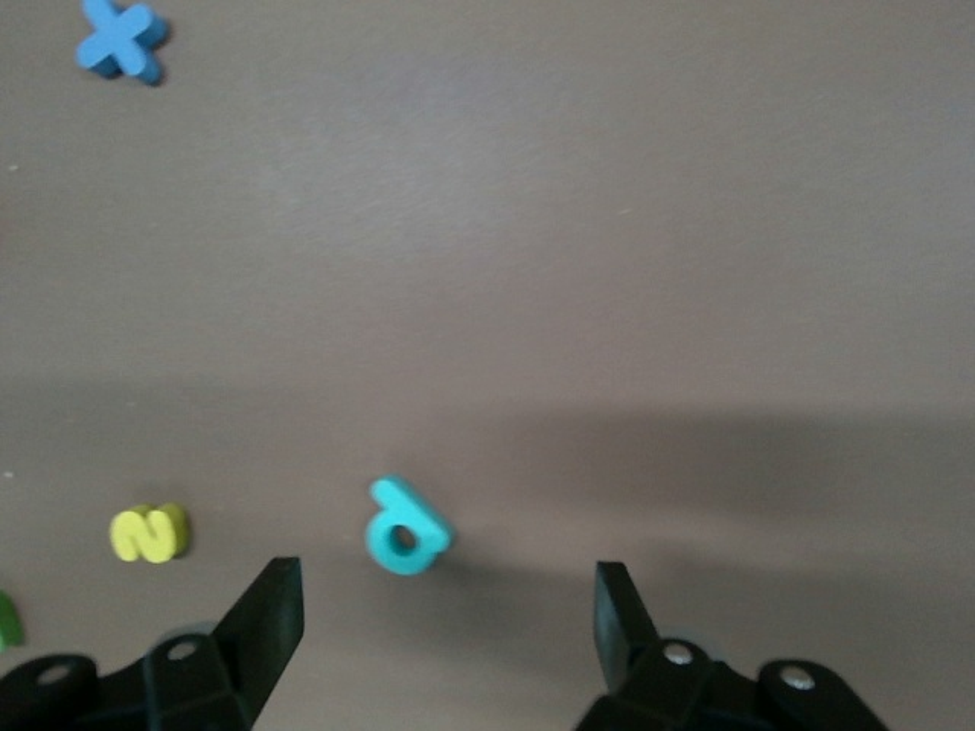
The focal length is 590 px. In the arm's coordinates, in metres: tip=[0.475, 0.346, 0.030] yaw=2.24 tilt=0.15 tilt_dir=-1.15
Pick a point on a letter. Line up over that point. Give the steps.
Letter: at (402, 529)
Where the gripper would land: (475, 531)
Gap right in the picture: about -0.025 m
Gap up in the picture: about 0.001 m
Picture right, in the arm's axes = (cos(yaw), sin(yaw)) = (cos(2.24), sin(2.24)) = (-0.620, 0.784)
Picture up, in the arm's axes = (-sin(yaw), cos(yaw)) = (-0.784, -0.620)
Move = gap right * picture right + gap up * picture up = -0.025 * (-0.620, 0.784) + 0.001 * (-0.784, -0.620) = (0.015, -0.020) m
Target = tip + move = (0.475, 0.346) + (0.015, -0.020) = (0.490, 0.326) m
Distance to move = sqrt(0.015^2 + (-0.020)^2) = 0.025 m
Already lined up (within 0.02 m)? 0.025 >= 0.02, so no
